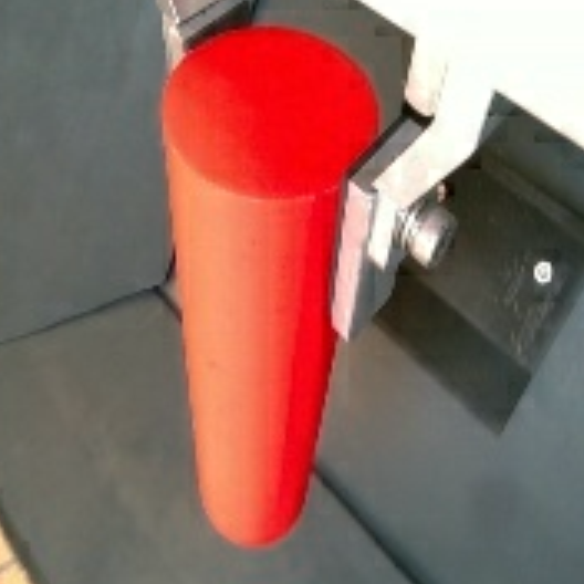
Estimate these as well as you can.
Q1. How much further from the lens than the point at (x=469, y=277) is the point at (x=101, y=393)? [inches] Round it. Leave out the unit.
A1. 4

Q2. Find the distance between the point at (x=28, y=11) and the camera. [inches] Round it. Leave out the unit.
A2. 16

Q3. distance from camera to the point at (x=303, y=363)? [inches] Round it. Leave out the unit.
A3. 6

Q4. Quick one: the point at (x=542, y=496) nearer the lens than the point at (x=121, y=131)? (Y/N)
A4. Y

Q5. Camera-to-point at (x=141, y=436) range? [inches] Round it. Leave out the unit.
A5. 17

